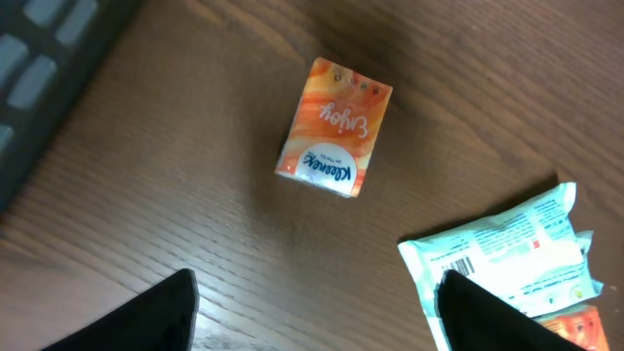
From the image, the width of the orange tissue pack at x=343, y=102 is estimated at 5.1cm.
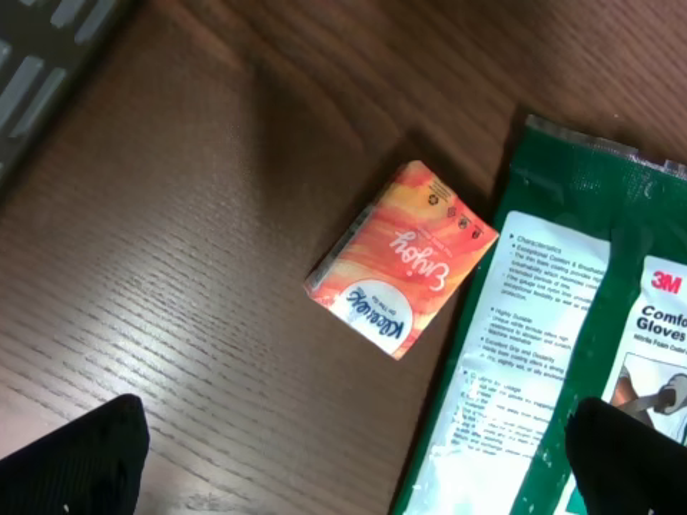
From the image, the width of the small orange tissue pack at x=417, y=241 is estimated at 7.3cm.
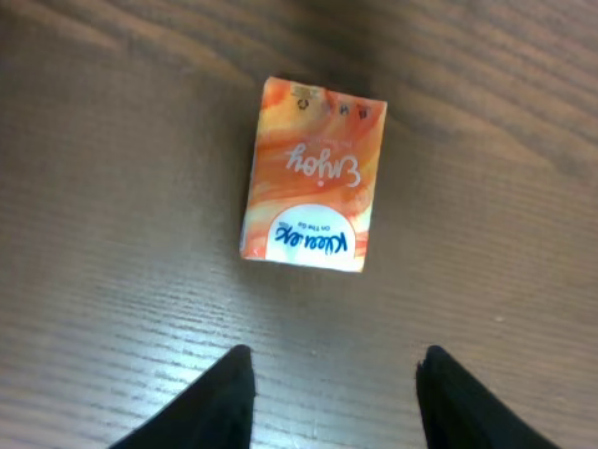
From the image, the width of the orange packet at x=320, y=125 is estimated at 5.1cm.
